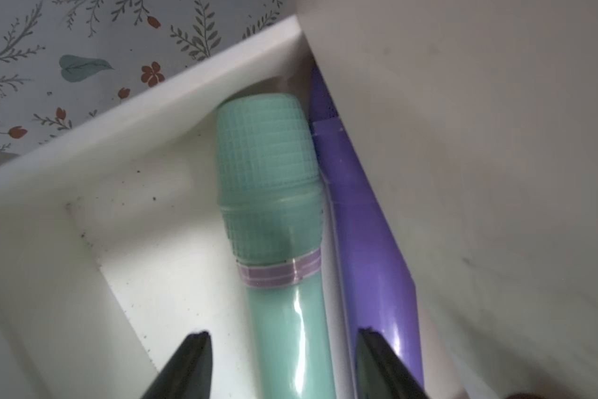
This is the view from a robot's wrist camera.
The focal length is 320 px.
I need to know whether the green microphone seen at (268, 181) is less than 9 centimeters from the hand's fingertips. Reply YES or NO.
YES.

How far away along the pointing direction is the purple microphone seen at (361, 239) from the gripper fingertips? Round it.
4 centimeters.

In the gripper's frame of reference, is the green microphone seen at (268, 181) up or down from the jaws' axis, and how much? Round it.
Up by 3 centimeters.

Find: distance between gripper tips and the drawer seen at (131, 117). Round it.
8 centimeters.

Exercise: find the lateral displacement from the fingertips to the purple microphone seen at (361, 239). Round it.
Right by 3 centimeters.

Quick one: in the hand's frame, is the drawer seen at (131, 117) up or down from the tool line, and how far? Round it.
Up by 6 centimeters.

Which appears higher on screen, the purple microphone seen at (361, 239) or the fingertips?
The purple microphone seen at (361, 239).

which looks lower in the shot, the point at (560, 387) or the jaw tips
The point at (560, 387).

